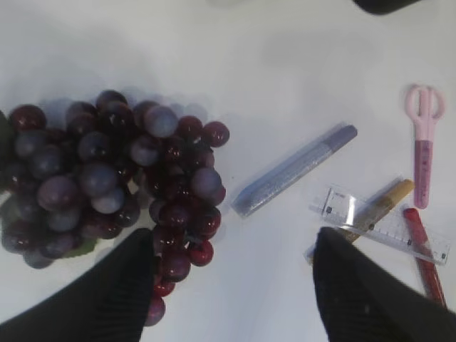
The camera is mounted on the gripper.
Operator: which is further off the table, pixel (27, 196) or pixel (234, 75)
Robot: pixel (27, 196)
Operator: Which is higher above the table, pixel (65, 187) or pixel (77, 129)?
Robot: pixel (65, 187)
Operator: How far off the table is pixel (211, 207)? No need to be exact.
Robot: 52mm
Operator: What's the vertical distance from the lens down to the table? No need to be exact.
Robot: 250mm
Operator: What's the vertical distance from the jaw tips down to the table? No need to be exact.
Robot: 141mm
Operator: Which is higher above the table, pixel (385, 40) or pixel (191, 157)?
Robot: pixel (191, 157)
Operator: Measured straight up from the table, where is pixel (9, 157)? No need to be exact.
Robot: 36mm
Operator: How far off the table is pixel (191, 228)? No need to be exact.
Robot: 51mm
